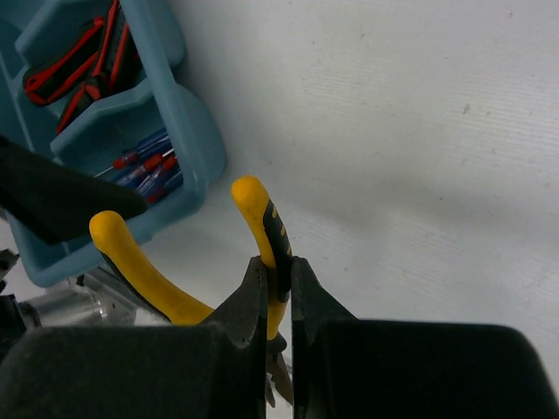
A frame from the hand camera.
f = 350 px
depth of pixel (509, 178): 24.5 cm
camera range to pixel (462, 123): 25.5 cm
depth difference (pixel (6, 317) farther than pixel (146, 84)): 5.2 cm
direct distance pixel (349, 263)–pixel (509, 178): 13.9 cm
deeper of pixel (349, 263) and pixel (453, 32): Pixel (349, 263)
